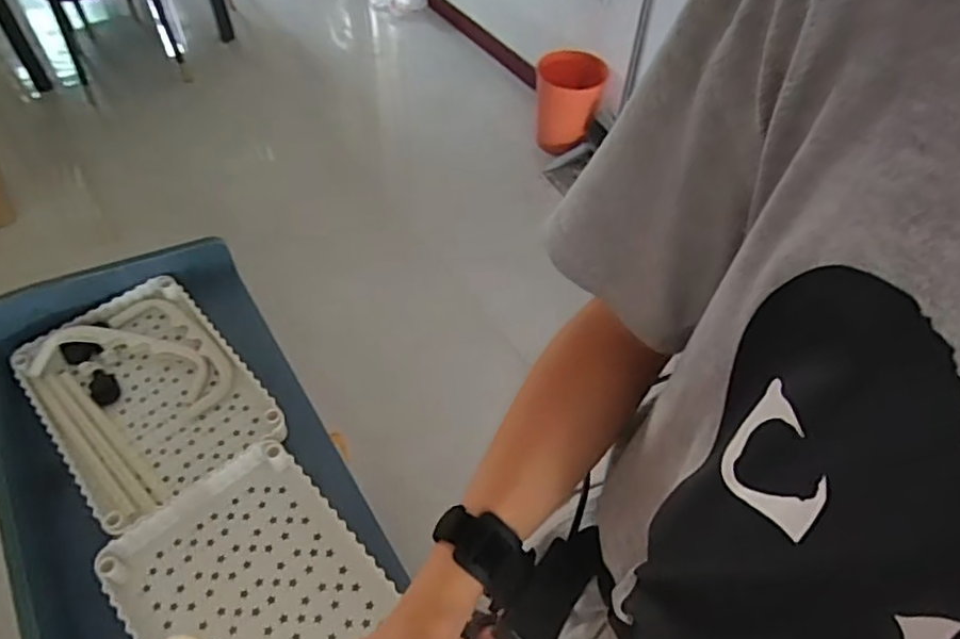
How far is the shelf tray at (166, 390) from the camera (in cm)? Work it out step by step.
Endpoints: (61, 456), (239, 354)
Actual size ≈ 22.9 cm
Size in the image = √((239 − 61)² + (456 − 354)²) = 205 px
Focal length ≈ 650 px
Depth = focal length × actual size ÷ size in the image = 650 × 22.9 ÷ 205 = 72.6 cm
